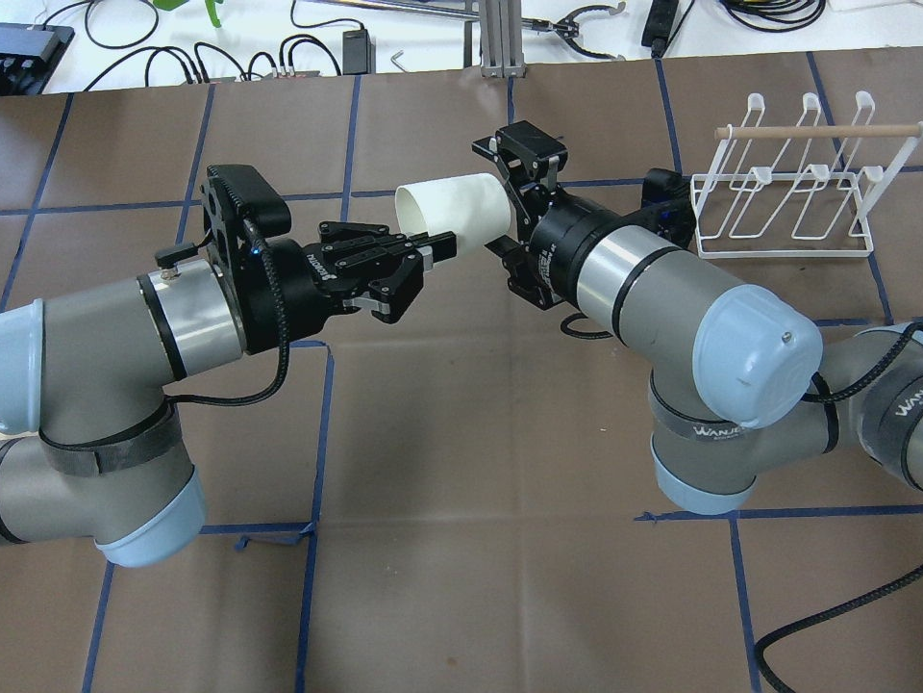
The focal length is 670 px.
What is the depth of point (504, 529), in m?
0.779
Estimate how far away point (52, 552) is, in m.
0.800
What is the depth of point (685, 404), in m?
0.429
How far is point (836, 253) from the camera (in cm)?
90.3
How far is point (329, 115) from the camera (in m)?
1.057
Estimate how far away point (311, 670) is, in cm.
73.3
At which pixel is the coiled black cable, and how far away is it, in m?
(766, 15), 1.208 m
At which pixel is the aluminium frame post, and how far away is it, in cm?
(501, 52), 102.7 cm
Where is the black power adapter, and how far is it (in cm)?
(357, 47), 121.6 cm
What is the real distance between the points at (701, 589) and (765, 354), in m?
0.464
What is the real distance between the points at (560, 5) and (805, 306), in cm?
74.4
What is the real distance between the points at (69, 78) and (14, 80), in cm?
9.6
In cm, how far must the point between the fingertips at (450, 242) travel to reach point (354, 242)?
8.2
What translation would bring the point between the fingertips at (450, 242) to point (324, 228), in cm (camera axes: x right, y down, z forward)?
-10.2, -0.9, -1.2
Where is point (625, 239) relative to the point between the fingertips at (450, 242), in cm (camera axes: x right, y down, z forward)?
12.6, 1.5, -10.7
